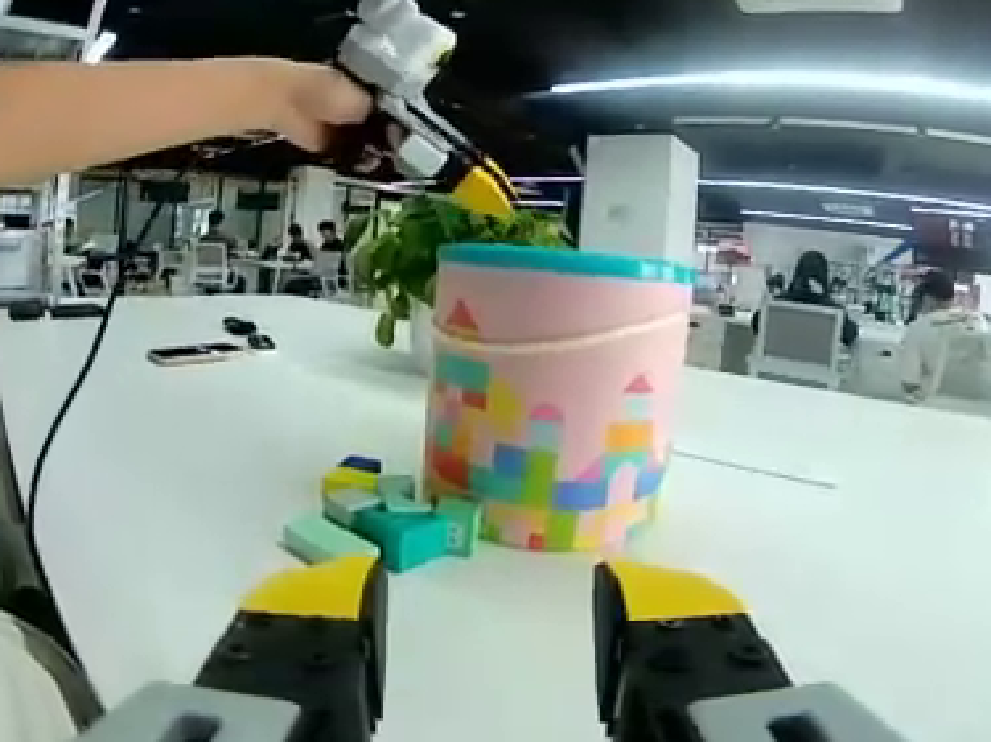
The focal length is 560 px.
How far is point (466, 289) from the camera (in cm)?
37.1
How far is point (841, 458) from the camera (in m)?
0.552
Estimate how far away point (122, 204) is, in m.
4.846
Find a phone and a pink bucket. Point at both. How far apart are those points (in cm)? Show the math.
Phone: at (194, 352), depth ≈ 85.0 cm
Pink bucket: at (553, 410), depth ≈ 34.4 cm
Offset across the image ≈ 51.5 cm
Depth offset = 85.0 - 34.4 = 50.6 cm
Total distance = √(offset across the image² + depth offset²) = √(51.5² + 50.6²) = 72.2 cm
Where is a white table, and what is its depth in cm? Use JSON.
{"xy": [902, 569], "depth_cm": 28.8}
